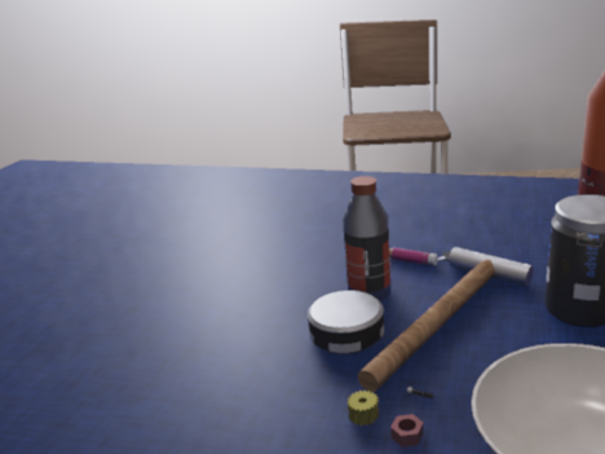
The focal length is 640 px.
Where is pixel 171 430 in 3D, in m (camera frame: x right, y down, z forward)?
(-0.120, 0.190, 0.613)

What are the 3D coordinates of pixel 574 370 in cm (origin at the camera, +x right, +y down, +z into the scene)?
(26.1, 13.8, 57.7)

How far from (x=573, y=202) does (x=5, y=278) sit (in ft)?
2.49

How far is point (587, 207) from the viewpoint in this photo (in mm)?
666

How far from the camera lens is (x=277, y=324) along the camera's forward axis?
763 mm

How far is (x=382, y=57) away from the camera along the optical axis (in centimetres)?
279.2

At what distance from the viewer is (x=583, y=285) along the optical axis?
25.94 inches

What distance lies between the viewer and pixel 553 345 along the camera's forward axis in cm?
58.4

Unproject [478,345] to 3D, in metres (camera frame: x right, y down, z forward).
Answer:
(0.193, 0.131, 0.676)

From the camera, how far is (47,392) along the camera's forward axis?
691mm

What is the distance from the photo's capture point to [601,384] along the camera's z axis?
563mm

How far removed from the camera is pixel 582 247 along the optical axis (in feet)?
2.11

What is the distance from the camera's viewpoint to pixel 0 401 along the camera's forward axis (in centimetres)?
68.6
